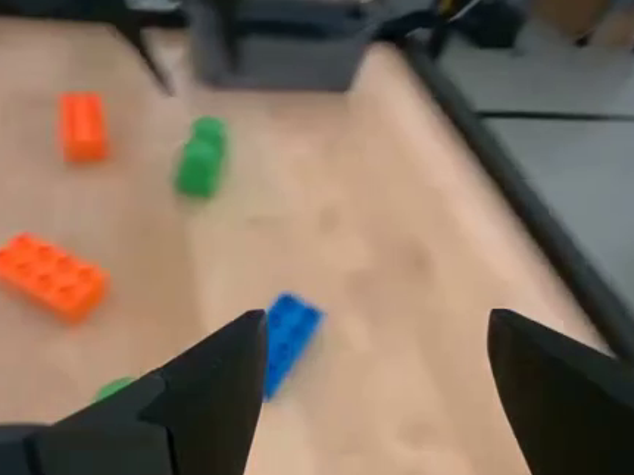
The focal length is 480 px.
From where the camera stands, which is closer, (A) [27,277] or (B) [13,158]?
(A) [27,277]

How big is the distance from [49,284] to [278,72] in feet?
1.008

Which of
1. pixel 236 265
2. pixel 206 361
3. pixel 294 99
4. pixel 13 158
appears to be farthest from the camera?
pixel 294 99

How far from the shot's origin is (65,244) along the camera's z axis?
0.327 m

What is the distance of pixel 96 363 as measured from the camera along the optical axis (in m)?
0.276

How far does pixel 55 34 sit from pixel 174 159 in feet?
0.725

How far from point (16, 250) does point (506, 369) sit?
0.298m

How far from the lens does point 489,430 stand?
29.6 centimetres

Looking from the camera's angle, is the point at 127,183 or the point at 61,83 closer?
the point at 127,183

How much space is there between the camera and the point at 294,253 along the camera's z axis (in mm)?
362

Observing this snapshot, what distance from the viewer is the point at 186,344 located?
296 mm

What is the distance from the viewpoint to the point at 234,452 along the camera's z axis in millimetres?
83

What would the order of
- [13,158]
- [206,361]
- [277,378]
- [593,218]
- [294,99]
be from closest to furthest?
[206,361]
[277,378]
[13,158]
[294,99]
[593,218]

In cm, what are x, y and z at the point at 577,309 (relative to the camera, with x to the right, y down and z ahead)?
(21.2, 5.9, 37.9)

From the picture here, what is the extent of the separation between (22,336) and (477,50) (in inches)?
109.02

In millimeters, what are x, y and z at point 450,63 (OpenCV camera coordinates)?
(684, -884, 2418)

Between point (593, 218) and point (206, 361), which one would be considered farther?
point (593, 218)

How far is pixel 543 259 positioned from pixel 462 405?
6.88 inches

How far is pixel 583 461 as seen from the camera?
7.0 centimetres

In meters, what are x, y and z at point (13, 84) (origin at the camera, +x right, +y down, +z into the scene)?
(-0.268, -0.136, 0.428)

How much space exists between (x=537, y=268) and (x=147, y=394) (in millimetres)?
399

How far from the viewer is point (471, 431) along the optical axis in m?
0.293

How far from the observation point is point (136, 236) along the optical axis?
0.343m
